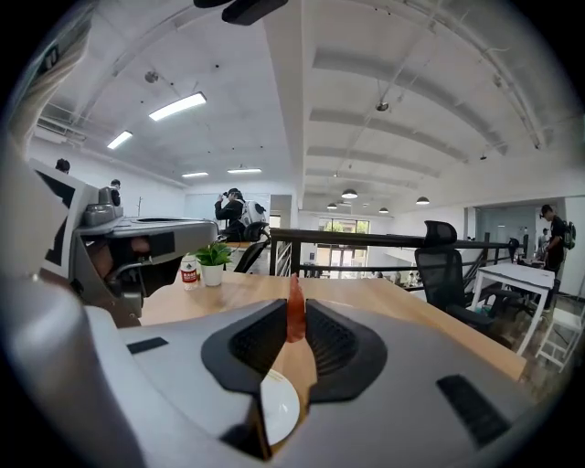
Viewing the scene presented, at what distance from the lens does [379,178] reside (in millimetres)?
4990

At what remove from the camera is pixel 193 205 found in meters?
5.137

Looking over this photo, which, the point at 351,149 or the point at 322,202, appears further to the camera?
the point at 322,202

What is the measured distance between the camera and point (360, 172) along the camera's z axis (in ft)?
16.123

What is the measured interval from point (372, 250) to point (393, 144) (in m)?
4.623

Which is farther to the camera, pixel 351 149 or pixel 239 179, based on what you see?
pixel 239 179

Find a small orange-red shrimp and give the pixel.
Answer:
(294, 306)

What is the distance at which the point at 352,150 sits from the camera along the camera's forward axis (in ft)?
12.522

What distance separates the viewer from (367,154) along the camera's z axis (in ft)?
12.738

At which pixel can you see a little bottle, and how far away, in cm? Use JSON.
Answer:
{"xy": [189, 271], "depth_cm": 45.6}

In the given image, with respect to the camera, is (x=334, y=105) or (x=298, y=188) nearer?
(x=334, y=105)

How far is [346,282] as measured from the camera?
0.698 meters

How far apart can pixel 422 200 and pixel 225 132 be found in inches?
265.04

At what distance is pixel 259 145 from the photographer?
156.28 inches

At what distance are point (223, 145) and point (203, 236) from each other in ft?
17.087

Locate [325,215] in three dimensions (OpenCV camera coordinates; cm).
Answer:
(144.8, -75.6, 660.0)

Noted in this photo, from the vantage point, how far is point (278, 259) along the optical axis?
97.7 centimetres

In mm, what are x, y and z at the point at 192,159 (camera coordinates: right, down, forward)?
(-4157, -2864, 4420)

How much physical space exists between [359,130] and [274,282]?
4024mm
